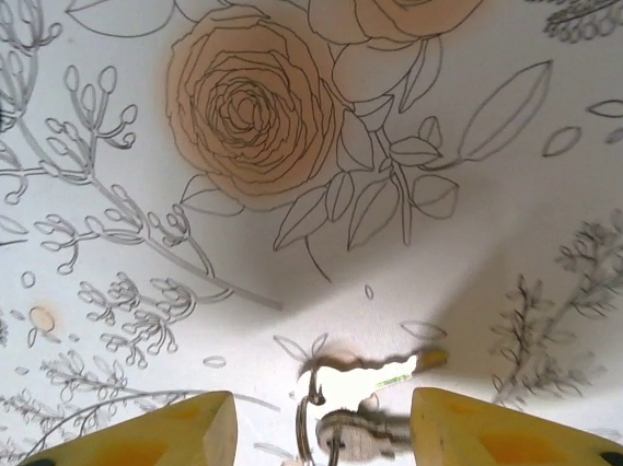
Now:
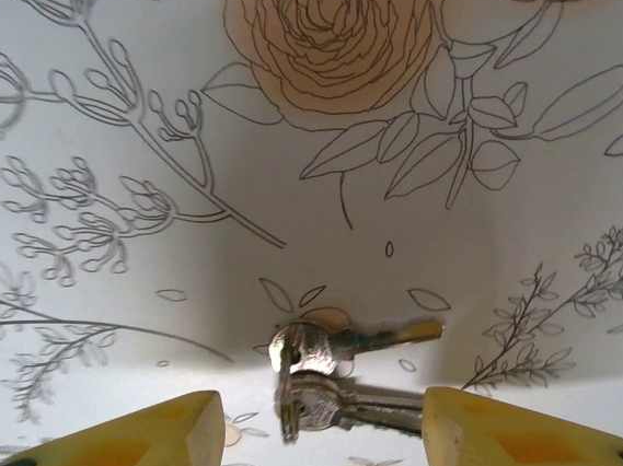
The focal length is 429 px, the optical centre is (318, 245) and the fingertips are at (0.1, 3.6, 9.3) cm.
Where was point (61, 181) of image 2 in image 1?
[115, 291]
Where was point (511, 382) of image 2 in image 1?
[539, 395]
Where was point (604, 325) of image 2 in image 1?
[622, 323]
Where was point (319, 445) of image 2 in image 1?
out of view
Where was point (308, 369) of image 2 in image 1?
[337, 409]
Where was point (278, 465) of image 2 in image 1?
out of view
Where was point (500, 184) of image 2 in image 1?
[448, 212]
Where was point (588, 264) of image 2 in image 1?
[574, 265]
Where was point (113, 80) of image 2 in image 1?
[122, 212]
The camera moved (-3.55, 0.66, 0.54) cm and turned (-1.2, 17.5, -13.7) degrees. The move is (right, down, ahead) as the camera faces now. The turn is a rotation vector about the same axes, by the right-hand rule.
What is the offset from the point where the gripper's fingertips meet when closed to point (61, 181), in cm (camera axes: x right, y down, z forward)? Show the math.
Same point in image 1: (115, 291)
Lens distortion: small
Without the rotation = (115, 291) rotated by (1.2, -17.5, 13.7) degrees = (-84, 213)
Parallax in x = -84 - 61 = -145 px
Pixels from centre = -84 - 318 = -402 px
Depth = (focal length * move right - pixels from centre * move ahead) / parallax = (429 * (-3.55) - (-402) * 0.54) / (-145) = (-1522.95 - (-217.08)) / (-145) = -1305.87 / (-145) = 9.0 cm
Right of the camera = (x - centre x) * depth / focal length = (61 - 318) * 9.0 / 429 = -5.4 cm
Down from the camera = (y - centre y) * depth / focal length = (181 - 245) * 9.0 / 429 = -1.3 cm
Offset = (right, down, depth) - fingertips = (-5.4, -1.3, 9.0) - (0.1, 3.6, 9.3) = (-5.5, -4.9, -0.3) cm
If I closed now, would that point be between the fingertips? no
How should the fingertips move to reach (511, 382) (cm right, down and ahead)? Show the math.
Same point in image 1: (539, 395)
Lens distortion: small
Without the rotation = (539, 395) rotated by (1.2, -17.5, 13.7) degrees = (356, 401)
Parallax in x = 356 - 511 = -155 px
Pixels from centre = 356 - 318 = 38 px
Depth = (focal length * move right - pixels from centre * move ahead) / parallax = (429 * (-3.55) - 38 * 0.54) / (-155) = (-1522.95 - 20.52) / (-155) = -1543.47 / (-155) = 10.0 cm
Right of the camera = (x - centre x) * depth / focal length = (511 - 318) * 10.0 / 429 = 4.5 cm
Down from the camera = (y - centre y) * depth / focal length = (382 - 245) * 10.0 / 429 = 3.2 cm
Offset = (right, down, depth) - fingertips = (4.5, 3.2, 10.0) - (0.1, 3.6, 9.3) = (4.4, -0.4, 0.7) cm
If I closed now, would that point be between the fingertips? maybe
